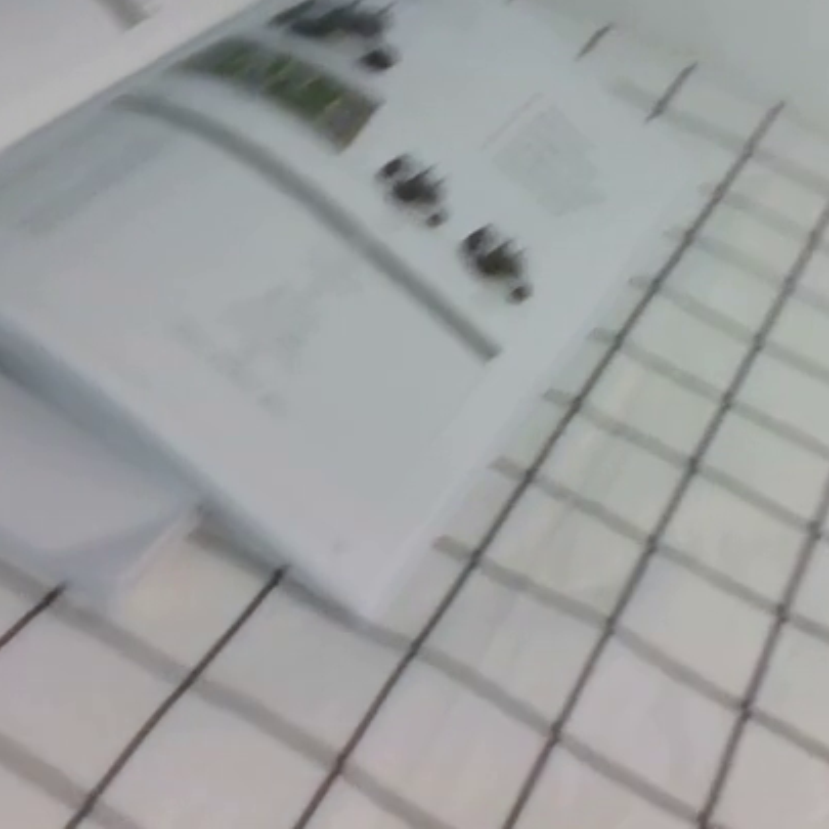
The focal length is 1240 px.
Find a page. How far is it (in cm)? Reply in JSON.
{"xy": [306, 265], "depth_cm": 43.6}
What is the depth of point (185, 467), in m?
0.37
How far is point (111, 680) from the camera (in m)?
0.34
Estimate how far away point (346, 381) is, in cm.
41.8
